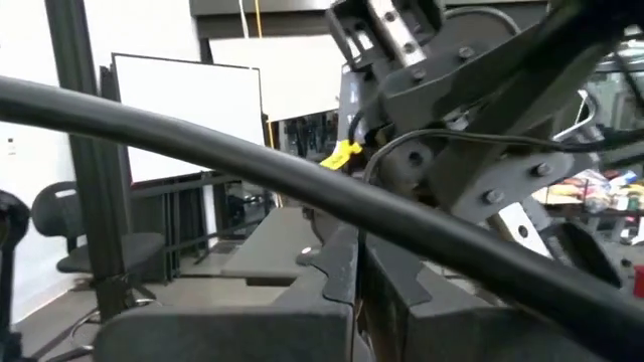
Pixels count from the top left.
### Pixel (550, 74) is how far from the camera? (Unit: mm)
The camera is 93 millimetres from pixel (550, 74).

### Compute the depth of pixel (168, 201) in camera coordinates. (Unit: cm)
It's 261.3 centimetres away.

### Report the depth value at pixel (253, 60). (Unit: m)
3.090 metres.

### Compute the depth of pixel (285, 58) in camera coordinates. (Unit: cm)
It's roughly 307.8 centimetres from the lens.

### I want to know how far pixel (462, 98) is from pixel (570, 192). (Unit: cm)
About 225.4 centimetres apart.

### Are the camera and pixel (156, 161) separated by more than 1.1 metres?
yes

